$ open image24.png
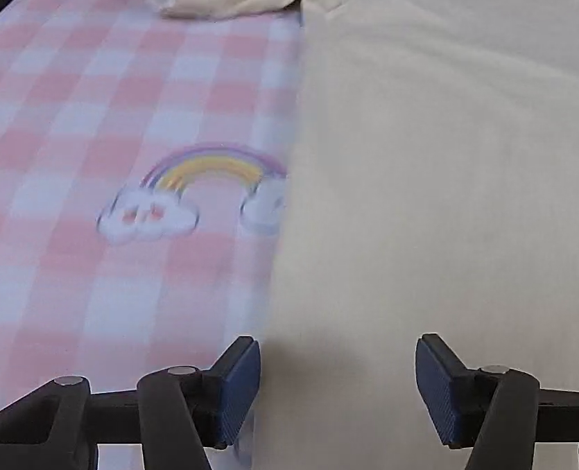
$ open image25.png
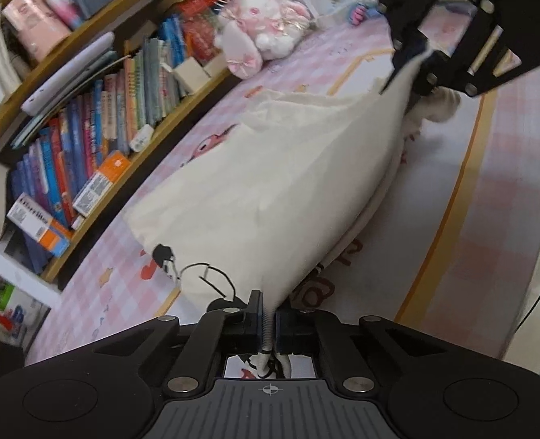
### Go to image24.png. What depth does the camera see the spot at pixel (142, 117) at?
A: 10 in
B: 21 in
A

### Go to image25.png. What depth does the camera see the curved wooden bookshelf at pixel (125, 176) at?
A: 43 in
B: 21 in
B

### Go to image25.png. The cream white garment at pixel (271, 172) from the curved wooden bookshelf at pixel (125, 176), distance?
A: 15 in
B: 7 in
A

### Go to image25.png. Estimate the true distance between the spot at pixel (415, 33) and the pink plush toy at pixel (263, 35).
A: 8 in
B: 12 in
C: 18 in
C

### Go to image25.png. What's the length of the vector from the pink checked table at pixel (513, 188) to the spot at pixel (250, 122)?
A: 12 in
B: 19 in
A

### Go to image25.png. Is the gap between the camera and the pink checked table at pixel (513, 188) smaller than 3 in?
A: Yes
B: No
B

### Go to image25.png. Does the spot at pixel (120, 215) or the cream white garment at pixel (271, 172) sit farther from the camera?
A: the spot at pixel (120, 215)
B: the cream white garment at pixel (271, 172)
A

